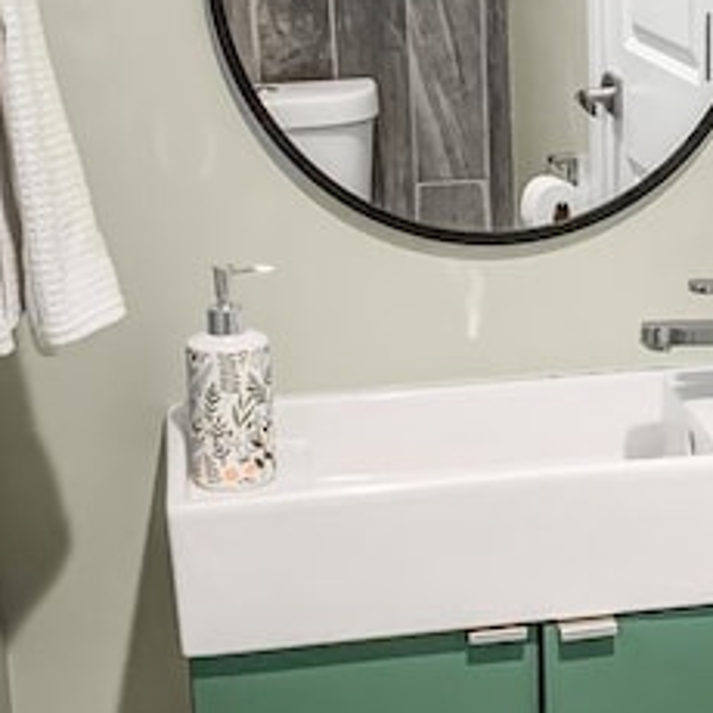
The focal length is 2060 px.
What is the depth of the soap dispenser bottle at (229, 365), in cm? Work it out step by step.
Edges: (230, 265), (229, 491)
Actual span ~ 19.9 cm
Span in pixels = sqrt((230 - 229)**2 + (491 - 265)**2) = 226 px
Depth = focal length * actual span / span in pixels = 2060 * 19.9 / 226 = 181.4 cm
